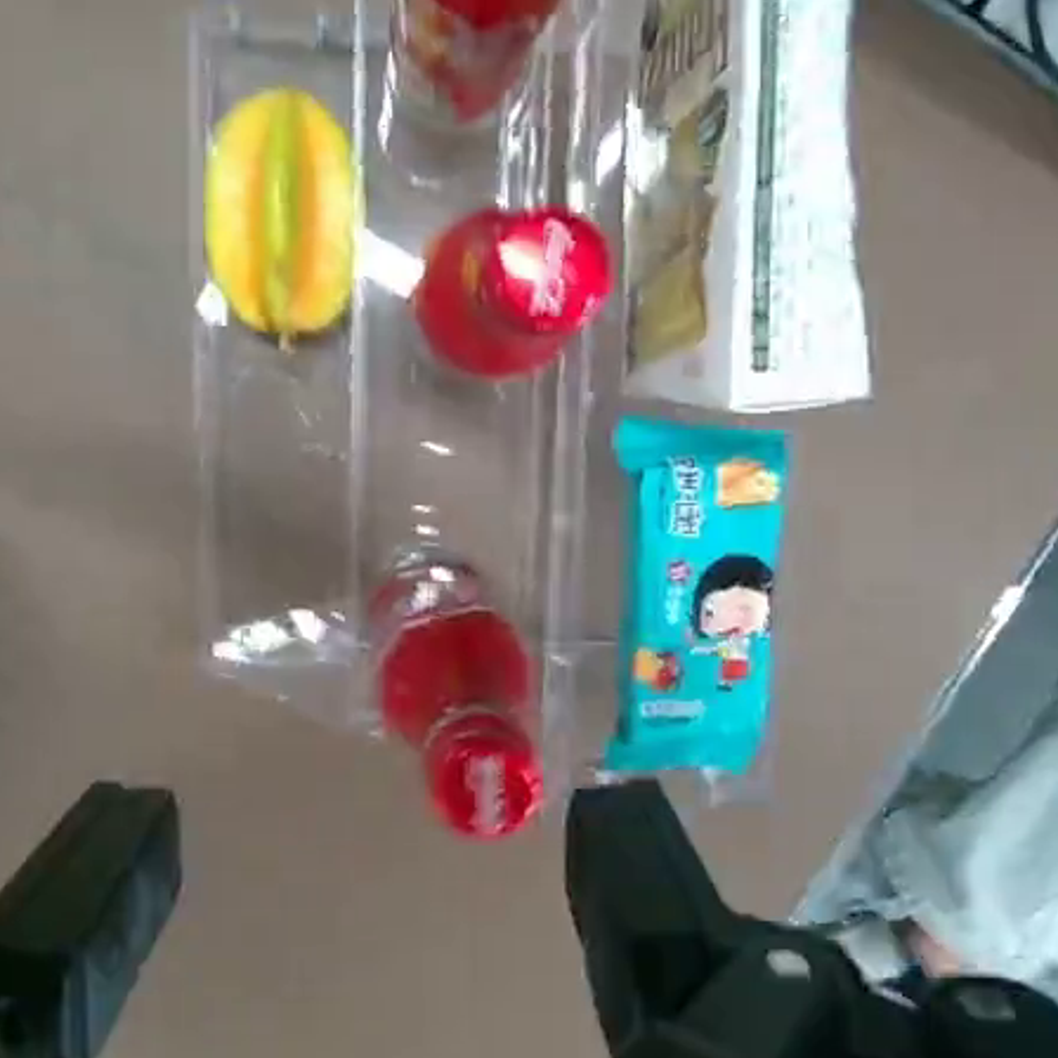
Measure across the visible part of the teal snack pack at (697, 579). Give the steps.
Physical span ≈ 11.7 cm
Edges: (692, 768), (702, 428)
Apparent span = √((702 - 692)² + (768 - 428)²) = 340 px
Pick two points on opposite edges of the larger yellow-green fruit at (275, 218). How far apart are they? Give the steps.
Physical span ≈ 6.6 cm
Edges: (206, 218), (357, 218)
Apparent span = 357 - 206 = 151 px
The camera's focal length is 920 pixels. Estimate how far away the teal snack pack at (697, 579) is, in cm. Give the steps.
Depth = focal length · physical span / apparent span = 920 · 11.7 / 340 = 31.7 cm
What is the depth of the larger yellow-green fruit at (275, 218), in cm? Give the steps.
Depth = focal length · physical span / apparent span = 920 · 6.6 / 151 = 40.2 cm
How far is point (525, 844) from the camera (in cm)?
50.8
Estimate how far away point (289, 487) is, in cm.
46.6
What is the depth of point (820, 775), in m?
0.517
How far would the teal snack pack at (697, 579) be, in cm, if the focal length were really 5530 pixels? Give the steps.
Depth = focal length · physical span / apparent span = 5530 · 11.7 / 340 = 190.3 cm
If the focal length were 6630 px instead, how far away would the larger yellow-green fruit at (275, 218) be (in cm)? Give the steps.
Depth = focal length · physical span / apparent span = 6630 · 6.6 / 151 = 289.8 cm
